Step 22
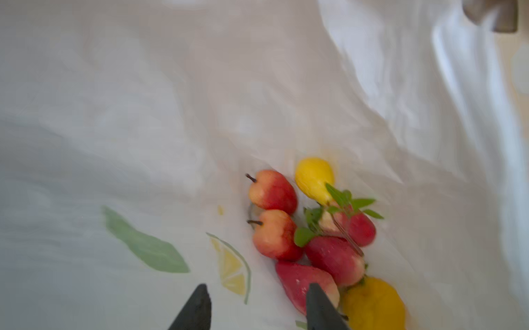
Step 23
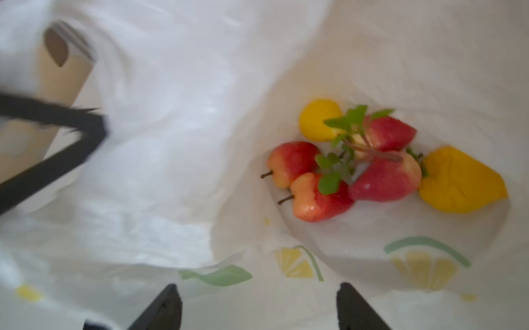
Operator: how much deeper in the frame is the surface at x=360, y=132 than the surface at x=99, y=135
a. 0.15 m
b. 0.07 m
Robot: a. 0.15 m
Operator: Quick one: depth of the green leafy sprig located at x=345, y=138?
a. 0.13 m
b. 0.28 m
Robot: b. 0.28 m
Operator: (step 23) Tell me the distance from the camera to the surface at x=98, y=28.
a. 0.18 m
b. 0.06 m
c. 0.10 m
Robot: c. 0.10 m
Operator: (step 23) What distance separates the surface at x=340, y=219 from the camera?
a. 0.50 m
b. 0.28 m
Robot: b. 0.28 m
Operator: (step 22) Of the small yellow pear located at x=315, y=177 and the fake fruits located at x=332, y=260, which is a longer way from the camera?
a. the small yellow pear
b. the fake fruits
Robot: a. the small yellow pear
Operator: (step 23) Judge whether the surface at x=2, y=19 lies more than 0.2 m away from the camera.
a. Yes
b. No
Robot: b. No
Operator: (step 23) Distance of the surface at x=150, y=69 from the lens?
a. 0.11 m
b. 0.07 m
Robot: a. 0.11 m
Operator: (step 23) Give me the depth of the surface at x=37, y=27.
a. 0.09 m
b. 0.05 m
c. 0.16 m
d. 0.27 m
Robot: a. 0.09 m
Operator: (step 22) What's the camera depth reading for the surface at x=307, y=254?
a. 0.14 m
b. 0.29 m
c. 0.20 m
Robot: b. 0.29 m
